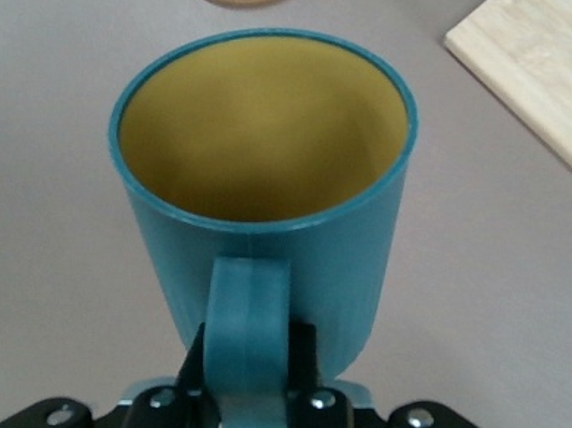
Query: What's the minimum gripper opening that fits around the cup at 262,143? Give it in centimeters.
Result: 6.7
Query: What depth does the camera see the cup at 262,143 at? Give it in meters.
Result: 0.190
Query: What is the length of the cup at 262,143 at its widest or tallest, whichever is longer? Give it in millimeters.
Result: 104
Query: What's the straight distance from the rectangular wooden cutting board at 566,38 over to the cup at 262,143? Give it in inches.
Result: 11.3
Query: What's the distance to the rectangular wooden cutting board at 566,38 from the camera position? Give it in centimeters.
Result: 38.5
